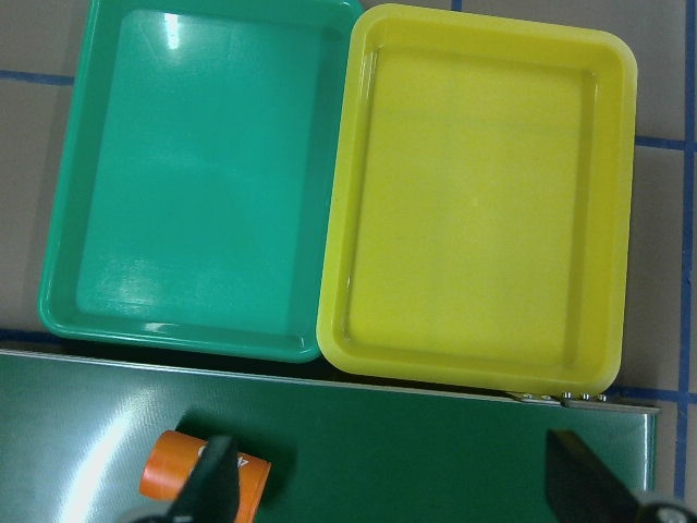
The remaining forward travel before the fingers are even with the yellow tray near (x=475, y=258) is 30.9 cm.
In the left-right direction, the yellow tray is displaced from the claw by 10.1 cm to the right.
